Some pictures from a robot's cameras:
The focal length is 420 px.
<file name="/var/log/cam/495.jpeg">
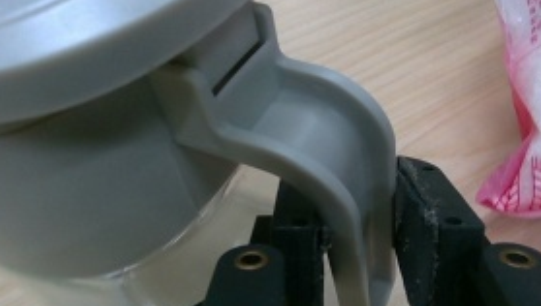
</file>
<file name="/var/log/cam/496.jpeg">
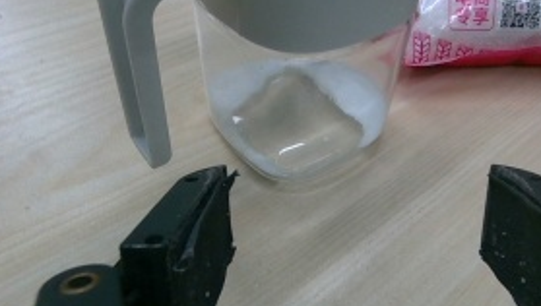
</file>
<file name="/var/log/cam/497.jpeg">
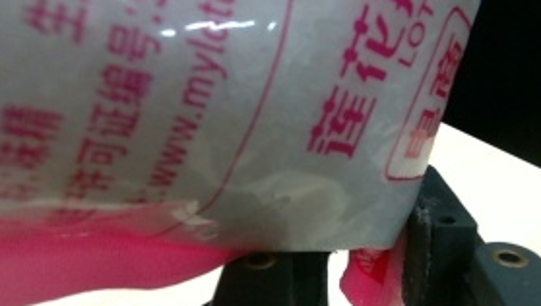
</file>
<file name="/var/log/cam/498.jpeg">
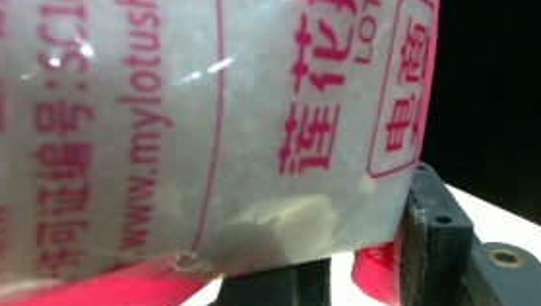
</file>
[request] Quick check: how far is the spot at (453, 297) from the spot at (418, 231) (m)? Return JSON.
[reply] {"estimate_m": 0.015}
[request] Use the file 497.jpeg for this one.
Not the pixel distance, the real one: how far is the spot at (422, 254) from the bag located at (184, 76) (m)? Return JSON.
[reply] {"estimate_m": 0.052}
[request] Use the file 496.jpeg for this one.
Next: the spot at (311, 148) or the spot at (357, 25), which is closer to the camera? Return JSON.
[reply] {"estimate": "spot at (357, 25)"}
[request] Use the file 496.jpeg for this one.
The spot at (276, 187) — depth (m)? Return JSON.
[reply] {"estimate_m": 0.181}
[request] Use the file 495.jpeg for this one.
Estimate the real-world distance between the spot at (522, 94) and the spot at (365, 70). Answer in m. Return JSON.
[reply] {"estimate_m": 0.091}
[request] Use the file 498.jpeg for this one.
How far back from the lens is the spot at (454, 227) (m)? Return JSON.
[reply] {"estimate_m": 0.071}
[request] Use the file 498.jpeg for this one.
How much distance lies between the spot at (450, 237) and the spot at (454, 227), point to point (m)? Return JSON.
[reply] {"estimate_m": 0.002}
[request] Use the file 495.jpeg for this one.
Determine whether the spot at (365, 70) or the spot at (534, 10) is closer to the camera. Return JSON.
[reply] {"estimate": "spot at (534, 10)"}
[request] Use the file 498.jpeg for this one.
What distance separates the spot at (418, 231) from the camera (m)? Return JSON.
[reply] {"estimate_m": 0.075}
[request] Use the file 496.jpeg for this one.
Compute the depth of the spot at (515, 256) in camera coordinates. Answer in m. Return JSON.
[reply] {"estimate_m": 0.081}
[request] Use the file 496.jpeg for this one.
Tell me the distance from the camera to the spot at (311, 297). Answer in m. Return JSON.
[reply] {"estimate_m": 0.147}
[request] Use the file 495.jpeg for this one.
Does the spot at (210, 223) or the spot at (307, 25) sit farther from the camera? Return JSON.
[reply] {"estimate": "spot at (307, 25)"}
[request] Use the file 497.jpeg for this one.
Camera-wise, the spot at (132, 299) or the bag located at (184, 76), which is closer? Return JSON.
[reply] {"estimate": "bag located at (184, 76)"}
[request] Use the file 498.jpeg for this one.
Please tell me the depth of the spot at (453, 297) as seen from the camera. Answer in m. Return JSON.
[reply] {"estimate_m": 0.075}
